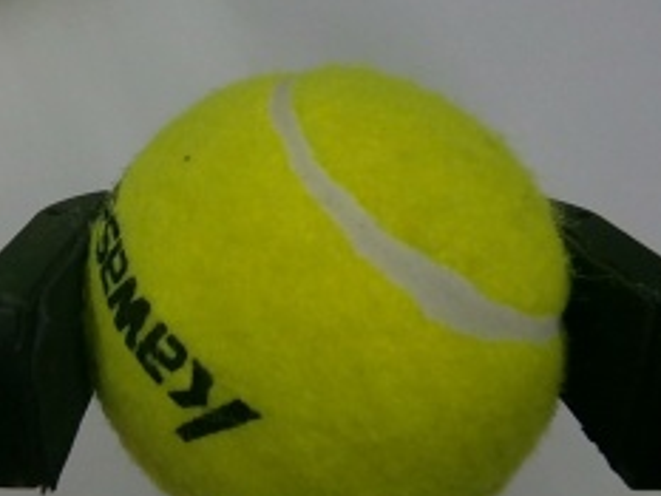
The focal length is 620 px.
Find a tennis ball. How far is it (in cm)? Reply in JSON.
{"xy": [330, 282], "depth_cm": 6.4}
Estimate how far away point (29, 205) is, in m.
0.210
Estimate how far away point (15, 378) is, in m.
0.067
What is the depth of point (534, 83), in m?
0.246
